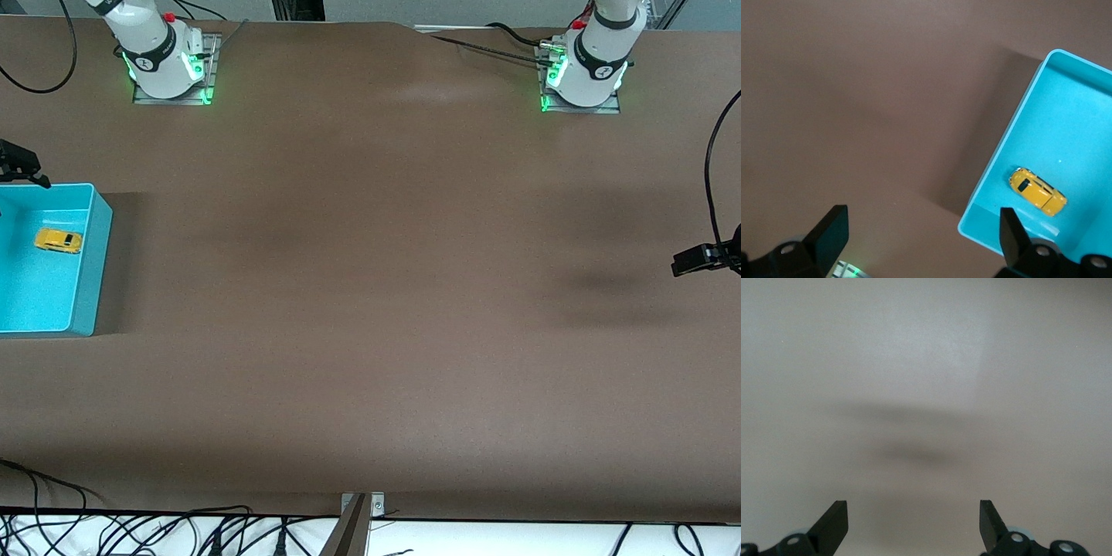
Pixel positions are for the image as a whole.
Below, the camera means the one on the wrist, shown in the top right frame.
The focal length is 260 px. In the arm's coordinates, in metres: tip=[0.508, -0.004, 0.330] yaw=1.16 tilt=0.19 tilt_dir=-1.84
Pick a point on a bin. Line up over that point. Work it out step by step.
Bin: pixel (1007, 151)
Going straight down, the gripper lands at: (969, 124)
Error right in the image ≈ 0.073 m
Error up in the image ≈ -0.050 m
Image right, in the arm's axes = (cos(yaw), sin(yaw)) = (cos(1.16), sin(1.16)) = (0.399, 0.917)
Image up, in the arm's axes = (-sin(yaw), cos(yaw)) = (-0.917, 0.399)
Move = error right × image right + error up × image up = 0.073 × (0.399, 0.917) + (-0.050) × (-0.917, 0.399) = (0.075, 0.047) m
Goal = tip + move = (0.508, -0.004) + (0.075, 0.047) = (0.583, 0.043) m
Distance to move = √(0.075² + 0.047²) = 0.089 m
Lined up before moving (within 0.02 m)? 0.089 ≥ 0.02, so no
